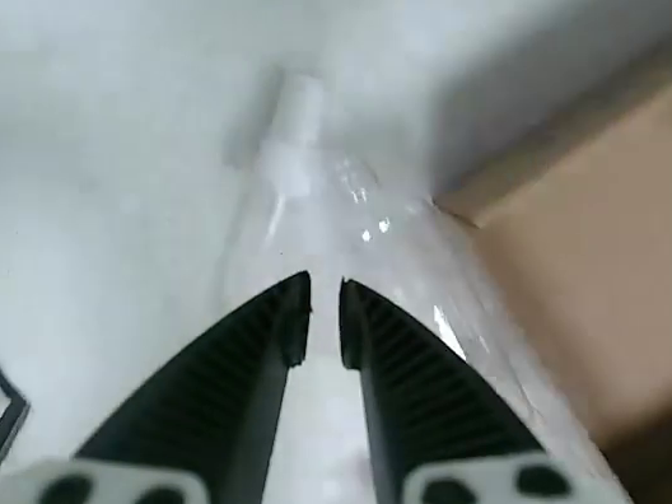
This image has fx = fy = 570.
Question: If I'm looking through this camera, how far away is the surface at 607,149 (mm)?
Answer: 208

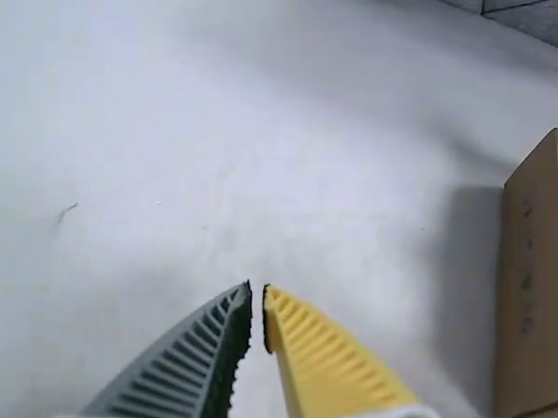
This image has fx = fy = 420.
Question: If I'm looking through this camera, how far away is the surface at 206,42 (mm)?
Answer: 344

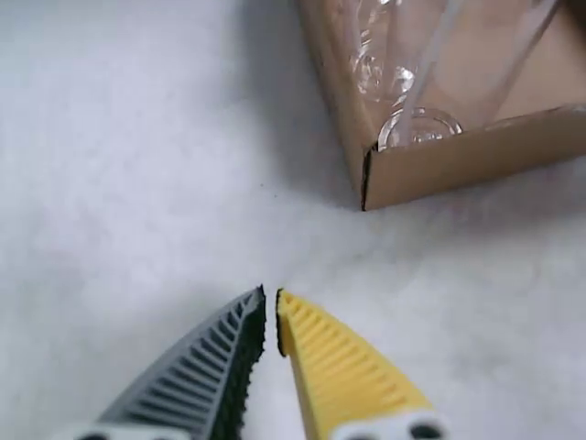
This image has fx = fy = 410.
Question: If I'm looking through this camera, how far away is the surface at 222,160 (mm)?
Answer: 196

